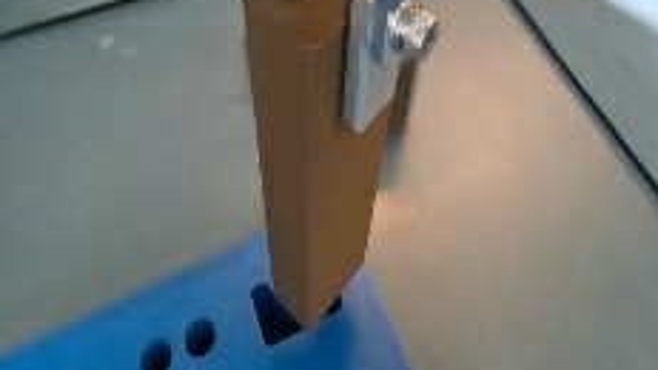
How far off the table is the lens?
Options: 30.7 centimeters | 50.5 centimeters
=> 30.7 centimeters
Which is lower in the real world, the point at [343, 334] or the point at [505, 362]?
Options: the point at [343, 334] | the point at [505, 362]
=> the point at [505, 362]
